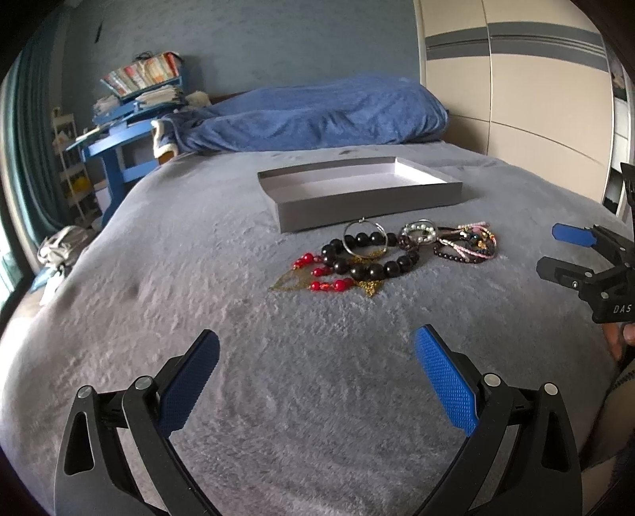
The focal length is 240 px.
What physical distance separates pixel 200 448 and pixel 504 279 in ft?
0.864

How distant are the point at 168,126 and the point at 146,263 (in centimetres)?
89.8

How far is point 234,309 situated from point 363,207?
18.8 cm

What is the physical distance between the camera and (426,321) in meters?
0.154

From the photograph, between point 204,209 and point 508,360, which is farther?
point 204,209

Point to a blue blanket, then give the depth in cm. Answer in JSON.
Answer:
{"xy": [318, 115], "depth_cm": 93.6}

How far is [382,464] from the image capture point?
0.259 ft

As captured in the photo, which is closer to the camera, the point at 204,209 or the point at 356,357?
the point at 356,357

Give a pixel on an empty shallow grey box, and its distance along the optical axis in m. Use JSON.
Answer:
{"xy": [357, 206], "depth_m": 0.279}

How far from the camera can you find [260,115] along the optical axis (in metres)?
0.937

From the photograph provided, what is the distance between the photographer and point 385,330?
0.500 feet

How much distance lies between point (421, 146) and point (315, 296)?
3.249 feet

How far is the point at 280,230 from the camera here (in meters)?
0.266

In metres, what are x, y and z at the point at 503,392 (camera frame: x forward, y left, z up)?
(0.053, -0.060, -0.042)

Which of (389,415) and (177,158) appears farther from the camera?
(177,158)

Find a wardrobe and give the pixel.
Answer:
(516, 99)

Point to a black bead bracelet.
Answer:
(369,260)

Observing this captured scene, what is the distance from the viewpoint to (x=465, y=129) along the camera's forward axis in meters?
1.356

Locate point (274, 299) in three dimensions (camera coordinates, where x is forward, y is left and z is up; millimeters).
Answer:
(187, 33, -29)

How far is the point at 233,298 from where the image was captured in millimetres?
190

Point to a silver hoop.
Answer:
[363,238]

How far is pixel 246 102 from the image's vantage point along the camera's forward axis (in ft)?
3.458
